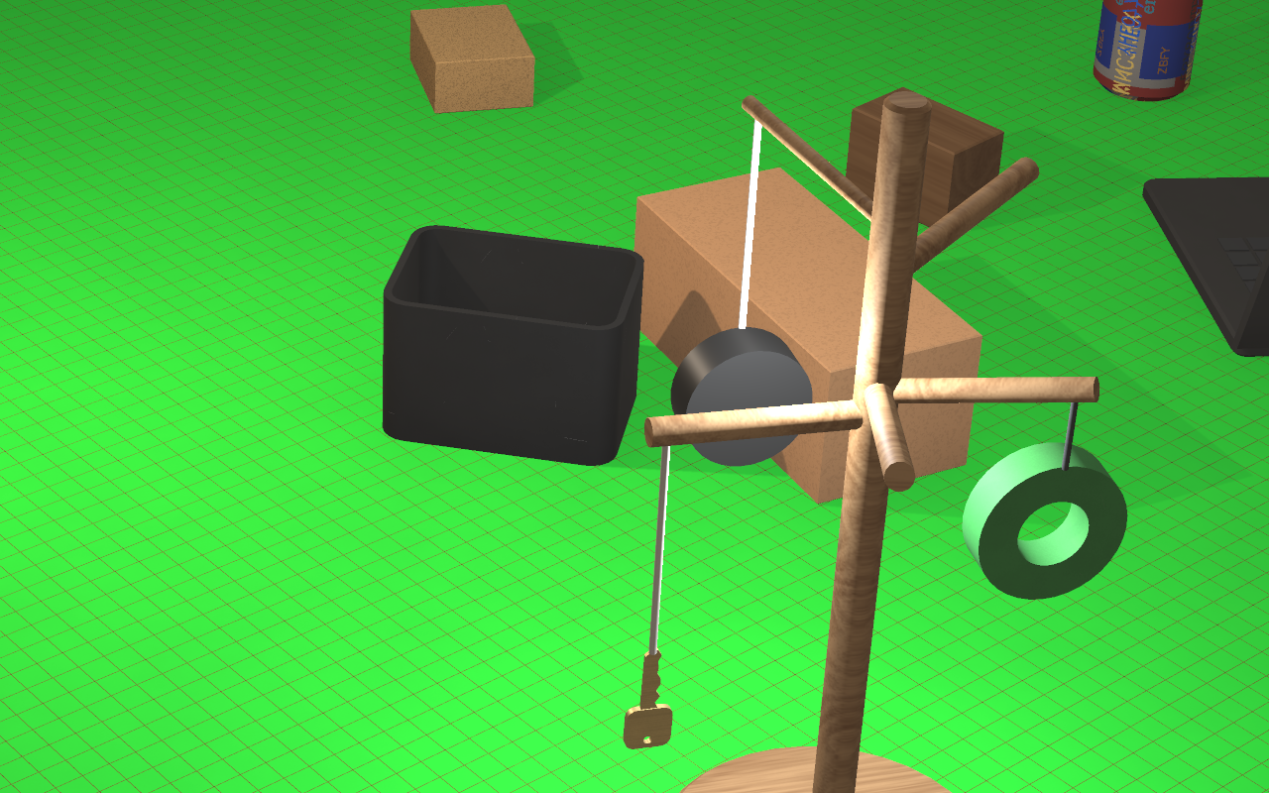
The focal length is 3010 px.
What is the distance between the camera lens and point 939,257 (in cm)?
190.9

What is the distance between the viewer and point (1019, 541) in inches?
50.48

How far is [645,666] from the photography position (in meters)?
1.300

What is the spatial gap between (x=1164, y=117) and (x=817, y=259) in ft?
1.569

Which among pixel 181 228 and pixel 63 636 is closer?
pixel 63 636

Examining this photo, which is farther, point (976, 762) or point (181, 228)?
point (181, 228)

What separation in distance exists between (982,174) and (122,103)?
58.3cm

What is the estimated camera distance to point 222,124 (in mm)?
2018

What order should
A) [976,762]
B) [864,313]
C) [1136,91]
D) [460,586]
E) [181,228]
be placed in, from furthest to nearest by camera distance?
1. [1136,91]
2. [181,228]
3. [460,586]
4. [976,762]
5. [864,313]

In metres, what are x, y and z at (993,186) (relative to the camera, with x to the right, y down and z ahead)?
(0.152, -0.089, 1.276)

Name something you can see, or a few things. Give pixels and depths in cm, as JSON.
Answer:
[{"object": "box", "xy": [471, 58], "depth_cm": 203.5}]

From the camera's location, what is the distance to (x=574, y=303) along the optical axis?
173.4 cm

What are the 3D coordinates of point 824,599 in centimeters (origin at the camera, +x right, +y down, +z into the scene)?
(10.0, 10.7, 158.2)

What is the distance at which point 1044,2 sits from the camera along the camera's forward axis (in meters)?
2.259

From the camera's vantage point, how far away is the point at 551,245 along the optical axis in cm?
171.7

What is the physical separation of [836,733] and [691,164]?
731 mm

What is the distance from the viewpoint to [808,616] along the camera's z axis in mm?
1568

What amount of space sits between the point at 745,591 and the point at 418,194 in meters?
0.474
